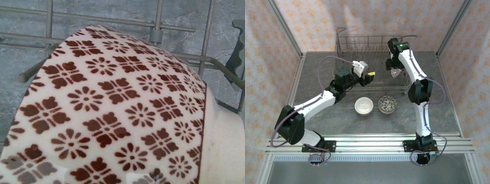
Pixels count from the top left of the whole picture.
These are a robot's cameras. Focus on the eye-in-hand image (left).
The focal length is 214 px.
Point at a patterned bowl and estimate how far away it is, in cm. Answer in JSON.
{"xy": [116, 147], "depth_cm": 5.5}
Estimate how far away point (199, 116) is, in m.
0.067
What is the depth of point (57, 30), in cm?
20.8
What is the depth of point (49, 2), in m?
0.172
